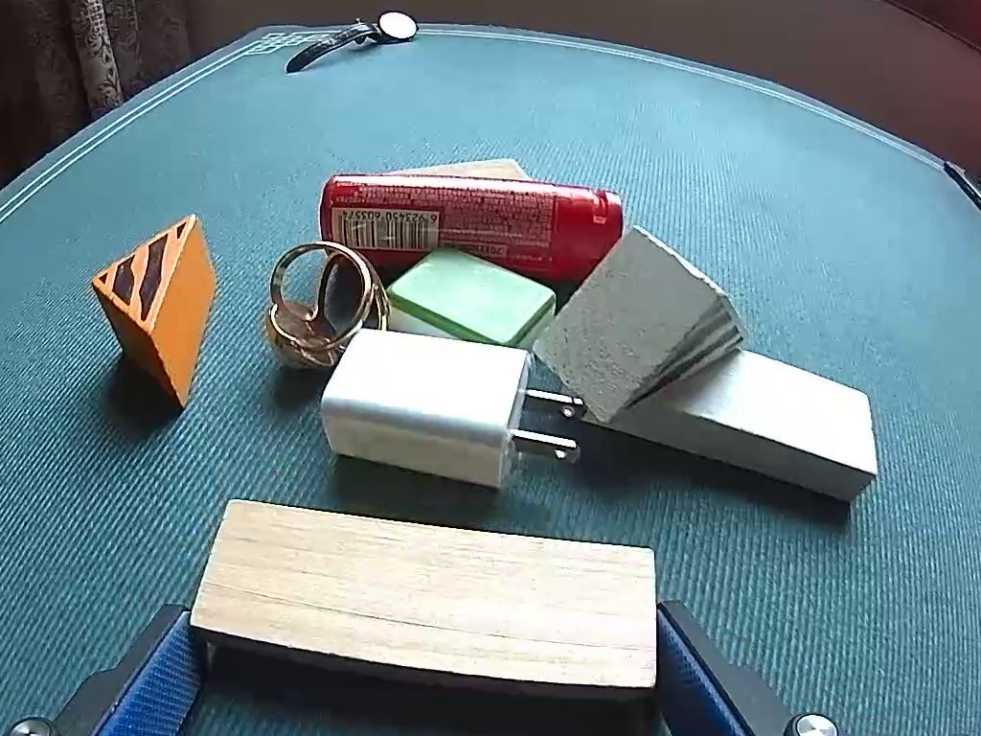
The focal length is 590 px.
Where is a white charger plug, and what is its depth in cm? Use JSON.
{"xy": [420, 403], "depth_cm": 12.7}
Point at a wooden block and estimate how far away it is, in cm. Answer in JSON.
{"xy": [403, 598], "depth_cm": 10.7}
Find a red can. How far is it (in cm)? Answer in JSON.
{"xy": [542, 230], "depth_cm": 15.9}
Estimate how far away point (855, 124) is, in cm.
33.8
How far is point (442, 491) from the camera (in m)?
0.140
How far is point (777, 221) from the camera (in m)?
0.218
